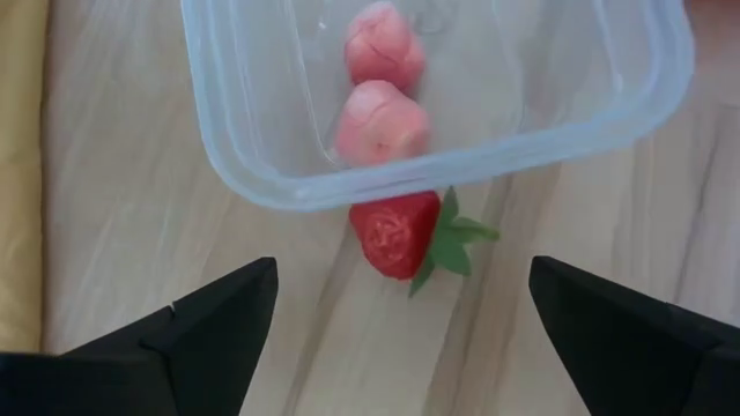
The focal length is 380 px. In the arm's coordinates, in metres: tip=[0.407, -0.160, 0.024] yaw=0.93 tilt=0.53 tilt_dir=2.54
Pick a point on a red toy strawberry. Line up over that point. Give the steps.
Red toy strawberry: at (414, 235)
Where the gripper would land: (406, 277)
Gap right in the picture ≈ 0.003 m
Gap up in the picture ≈ 0.013 m
Picture right, in the arm's axes = (cos(yaw), sin(yaw)) = (cos(0.93), sin(0.93)) = (0.598, 0.802)
Picture up, in the arm's axes = (-sin(yaw), cos(yaw)) = (-0.802, 0.598)
Move = gap right × picture right + gap up × picture up = 0.003 × (0.598, 0.802) + 0.013 × (-0.802, 0.598) = (-0.009, 0.010) m
Target = tip + move = (0.407, -0.160) + (-0.009, 0.010) = (0.398, -0.150) m
Length of the move = √((-0.009)² + 0.010²) = 0.013 m
Lined up already (within 0.02 m)? 0.013 < 0.02, so yes
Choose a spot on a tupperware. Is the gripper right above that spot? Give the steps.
Tupperware: at (559, 74)
Where the gripper would land: (406, 277)
Gap right in the picture ≈ 0.063 m
Gap up in the picture ≈ 0.078 m
Picture right, in the arm's axes = (cos(yaw), sin(yaw)) = (cos(0.93), sin(0.93)) = (0.598, 0.802)
Picture up, in the arm's axes = (-sin(yaw), cos(yaw)) = (-0.802, 0.598)
Move = gap right × picture right + gap up × picture up = 0.063 × (0.598, 0.802) + 0.078 × (-0.802, 0.598) = (-0.025, 0.097) m
Target = tip + move = (0.407, -0.160) + (-0.025, 0.097) = (0.382, -0.063) m
Length of the move = √((-0.025)² + 0.097²) = 0.100 m
Lined up (within 0.02 m)? 0.100 ≥ 0.02, so no
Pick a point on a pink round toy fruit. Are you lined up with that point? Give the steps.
Pink round toy fruit: at (384, 51)
Where the gripper would land: (406, 277)
Gap right in the picture ≈ -0.006 m
Gap up in the picture ≈ 0.073 m
Picture right, in the arm's axes = (cos(yaw), sin(yaw)) = (cos(0.93), sin(0.93)) = (0.598, 0.802)
Picture up, in the arm's axes = (-sin(yaw), cos(yaw)) = (-0.802, 0.598)
Move = gap right × picture right + gap up × picture up = -0.006 × (0.598, 0.802) + 0.073 × (-0.802, 0.598) = (-0.062, 0.039) m
Target = tip + move = (0.407, -0.160) + (-0.062, 0.039) = (0.345, -0.121) m
Length of the move = √((-0.062)² + 0.039²) = 0.073 m
Lined up (within 0.02 m)? 0.073 ≥ 0.02, so no
